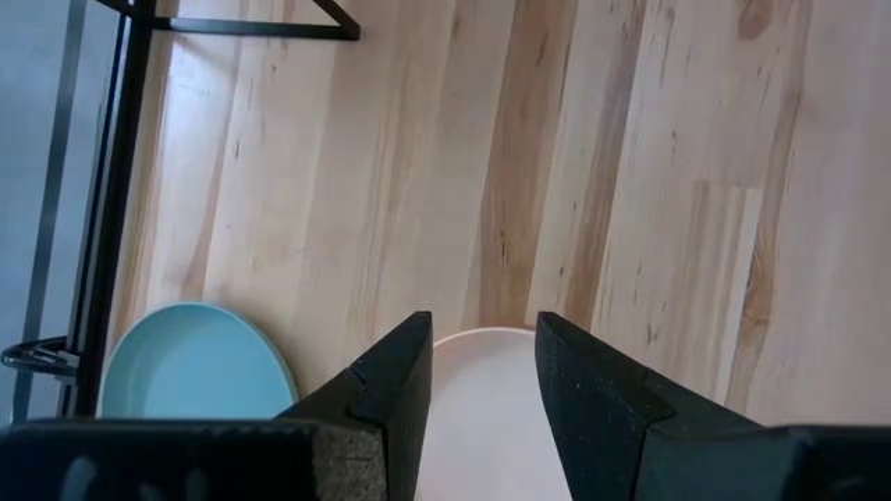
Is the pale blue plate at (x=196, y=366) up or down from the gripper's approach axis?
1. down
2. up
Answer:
1
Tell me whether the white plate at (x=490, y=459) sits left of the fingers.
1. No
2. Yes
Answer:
1
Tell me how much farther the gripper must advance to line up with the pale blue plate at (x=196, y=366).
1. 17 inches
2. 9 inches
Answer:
2
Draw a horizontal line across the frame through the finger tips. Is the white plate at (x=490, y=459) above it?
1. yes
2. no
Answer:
2
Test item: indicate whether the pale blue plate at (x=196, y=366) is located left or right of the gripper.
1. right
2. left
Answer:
2
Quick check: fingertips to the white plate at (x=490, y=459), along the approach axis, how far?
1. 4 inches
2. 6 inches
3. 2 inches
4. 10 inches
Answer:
2
